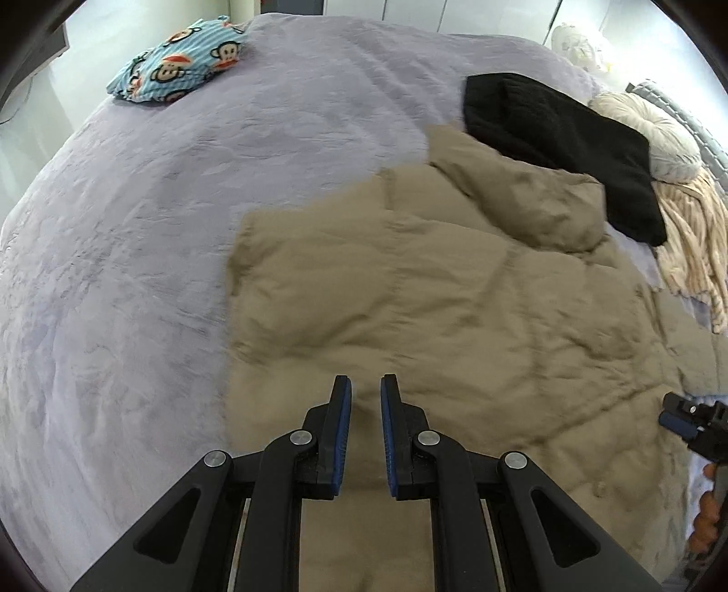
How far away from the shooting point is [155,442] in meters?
0.139

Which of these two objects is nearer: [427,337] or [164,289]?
[427,337]

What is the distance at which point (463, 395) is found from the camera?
14.2cm

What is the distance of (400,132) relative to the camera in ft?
1.017

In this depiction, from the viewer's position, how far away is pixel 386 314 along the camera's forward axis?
6.17 inches

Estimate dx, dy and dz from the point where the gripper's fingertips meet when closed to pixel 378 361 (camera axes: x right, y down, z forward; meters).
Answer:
(0.007, -0.009, 0.017)

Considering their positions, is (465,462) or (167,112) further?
(167,112)

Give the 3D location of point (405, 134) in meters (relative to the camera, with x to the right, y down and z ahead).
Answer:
(0.052, -0.230, 0.309)

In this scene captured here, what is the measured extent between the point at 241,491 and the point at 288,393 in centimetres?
7.4

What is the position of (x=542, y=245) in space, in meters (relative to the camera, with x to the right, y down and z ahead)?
(0.174, -0.066, 0.233)

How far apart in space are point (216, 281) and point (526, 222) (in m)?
0.269

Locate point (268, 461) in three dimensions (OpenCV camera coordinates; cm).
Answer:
(-2.5, 3.9, 6.4)

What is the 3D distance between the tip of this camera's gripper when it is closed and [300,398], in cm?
3.2

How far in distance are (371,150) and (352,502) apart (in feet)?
1.062

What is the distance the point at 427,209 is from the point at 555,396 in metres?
0.169

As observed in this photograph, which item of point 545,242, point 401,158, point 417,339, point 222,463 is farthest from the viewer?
point 401,158

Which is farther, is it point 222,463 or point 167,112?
point 167,112

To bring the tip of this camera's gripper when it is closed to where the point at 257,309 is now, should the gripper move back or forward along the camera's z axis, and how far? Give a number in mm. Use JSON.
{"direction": "forward", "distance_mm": 24}

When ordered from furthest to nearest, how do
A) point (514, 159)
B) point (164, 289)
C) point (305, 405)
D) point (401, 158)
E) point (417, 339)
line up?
1. point (514, 159)
2. point (401, 158)
3. point (164, 289)
4. point (417, 339)
5. point (305, 405)

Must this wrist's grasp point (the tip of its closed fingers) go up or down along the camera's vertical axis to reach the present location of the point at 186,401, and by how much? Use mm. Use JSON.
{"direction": "down", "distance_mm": 25}

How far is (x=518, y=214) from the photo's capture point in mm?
217

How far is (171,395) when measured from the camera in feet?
0.508

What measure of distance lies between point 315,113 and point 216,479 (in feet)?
1.315

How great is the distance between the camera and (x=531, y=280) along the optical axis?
0.189 meters

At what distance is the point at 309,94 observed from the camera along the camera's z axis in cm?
33.2

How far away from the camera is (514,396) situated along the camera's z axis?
147 millimetres

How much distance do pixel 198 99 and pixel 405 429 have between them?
22.04 inches
